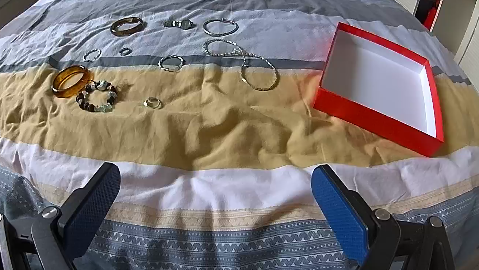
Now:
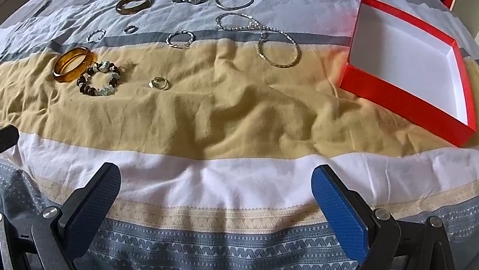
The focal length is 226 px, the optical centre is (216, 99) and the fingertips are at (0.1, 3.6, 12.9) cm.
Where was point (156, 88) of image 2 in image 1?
[150, 107]
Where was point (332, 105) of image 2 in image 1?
[305, 124]
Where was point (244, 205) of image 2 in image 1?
[229, 207]
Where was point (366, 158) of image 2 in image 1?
[336, 168]
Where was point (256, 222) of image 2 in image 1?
[239, 221]
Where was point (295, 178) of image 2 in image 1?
[272, 185]
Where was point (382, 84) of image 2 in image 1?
[352, 104]
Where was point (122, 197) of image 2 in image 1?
[122, 201]
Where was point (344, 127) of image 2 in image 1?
[316, 142]
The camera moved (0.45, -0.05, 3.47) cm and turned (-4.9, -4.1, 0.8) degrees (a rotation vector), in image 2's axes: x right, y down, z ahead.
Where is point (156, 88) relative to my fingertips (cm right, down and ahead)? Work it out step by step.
In image 1: (150, 107)
Lens distortion: small
Without the rotation = (150, 107) rotated by (4.9, 4.1, -0.8) degrees = (167, 88)
Shift in x = 167 − 156 = 11 px
Pixels from centre = 167 − 216 = -49 px
Depth = (focal length × move right − pixels from centre × move ahead) ÷ shift = (226 × 0.45 − (-49) × 3.47) ÷ 11 = (101.7 − (-170.03)) ÷ 11 = 271.73 ÷ 11 = 24.7 cm
Right of the camera ≈ -6.7 cm
Down from the camera ≈ -1.3 cm
Offset = (right, down, depth) − fingertips = (-6.7, -1.3, 24.7) − (0.1, 3.6, 12.9) = (-6.8, -4.9, 11.8) cm
Between the fingers? no
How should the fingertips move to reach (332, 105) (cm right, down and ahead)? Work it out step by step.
In image 1: (305, 124)
Lens distortion: too large to triangulate
Estimated depth ≈ 21.0 cm
Right of the camera ≈ 11.9 cm
Down from the camera ≈ 0.6 cm
Offset = (right, down, depth) − fingertips = (11.9, 0.6, 21.0) − (0.1, 3.6, 12.9) = (11.8, -3.0, 8.1) cm
Between the fingers? no
